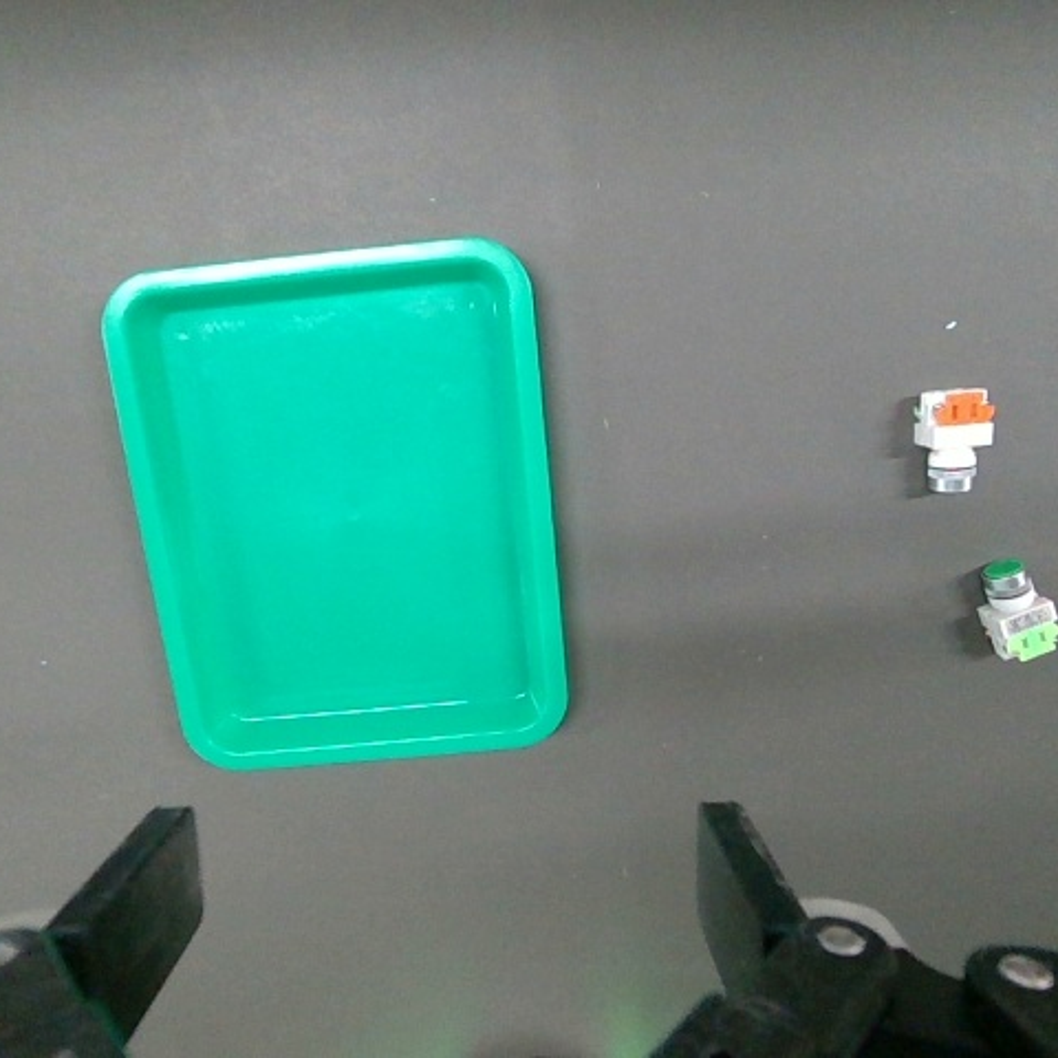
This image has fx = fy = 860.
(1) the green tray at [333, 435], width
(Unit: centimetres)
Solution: 26.4 cm
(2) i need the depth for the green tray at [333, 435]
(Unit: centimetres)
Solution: 56.0 cm
